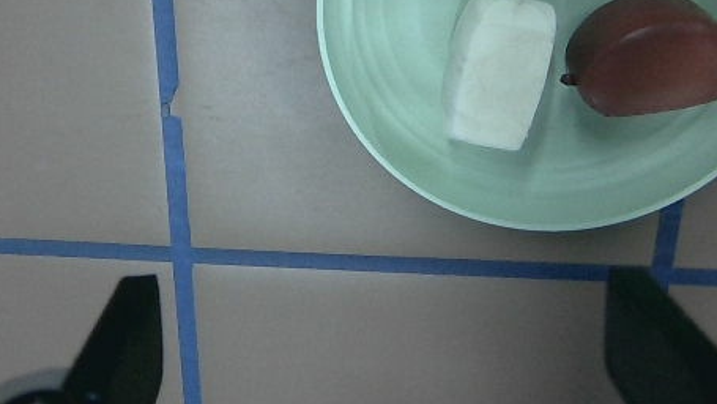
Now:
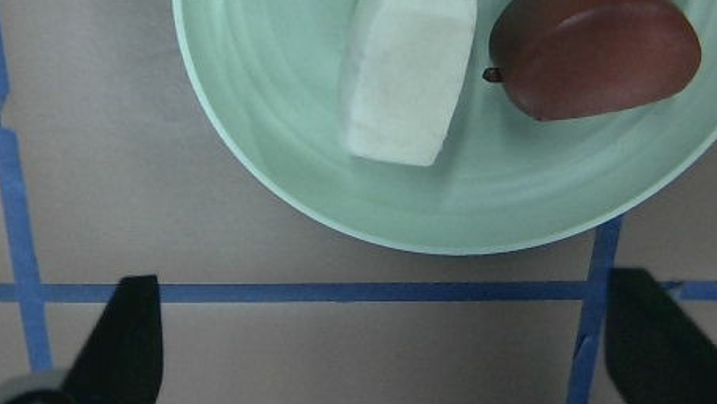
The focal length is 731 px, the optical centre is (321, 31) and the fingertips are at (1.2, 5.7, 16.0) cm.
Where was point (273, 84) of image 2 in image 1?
[388, 85]
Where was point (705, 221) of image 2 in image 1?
out of view
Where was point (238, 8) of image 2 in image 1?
[363, 23]
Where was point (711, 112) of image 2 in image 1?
out of view
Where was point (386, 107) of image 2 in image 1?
[483, 101]
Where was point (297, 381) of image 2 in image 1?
[398, 344]
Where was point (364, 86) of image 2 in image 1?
[466, 82]
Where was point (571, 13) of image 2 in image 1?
[632, 29]
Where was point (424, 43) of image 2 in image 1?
[514, 50]
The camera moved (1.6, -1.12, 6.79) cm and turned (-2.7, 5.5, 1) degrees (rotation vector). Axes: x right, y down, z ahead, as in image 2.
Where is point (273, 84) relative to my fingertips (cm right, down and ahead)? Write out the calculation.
Match in image 1: (388, 85)
Lens distortion: small
With the camera's turn undone = (388, 85) rotated by (2.7, -5.5, -1) degrees = (318, 50)
Shift in x = 318 - 273 = 45 px
Pixels from centre = 318 - 321 = -3 px
Depth = (focal length * move right - pixels from centre * move ahead) / shift = (731 * 1.6 - (-3) * 6.79) / 45 = (1169.6 - (-20.37)) / 45 = 1189.97 / 45 = 26.4 cm
Right of the camera = (x - centre x) * depth / focal length = (273 - 321) * 26.4 / 731 = -1.7 cm
Down from the camera = (y - centre y) * depth / focal length = (84 - 31) * 26.4 / 731 = 1.9 cm
From the fingertips = (right, down, depth) - fingertips = (-1.7, 1.9, 26.4) - (1.2, 5.7, 16.0) = (-2.9, -3.8, 10.4) cm
Between the fingers? no
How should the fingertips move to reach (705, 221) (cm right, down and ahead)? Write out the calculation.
Match in image 1: out of view, so can't triangulate
Depth by eye ≈ 29.9 cm
Right of the camera = (x - centre x) * depth / focal length = (705 - 321) * 29.9 / 731 = 15.7 cm
Down from the camera = (y - centre y) * depth / focal length = (221 - 31) * 29.9 / 731 = 7.8 cm
From the fingertips = (right, down, depth) - fingertips = (15.7, 7.8, 29.9) - (1.2, 5.7, 16.0) = (14.5, 2.1, 13.9) cm
Between the fingers? no
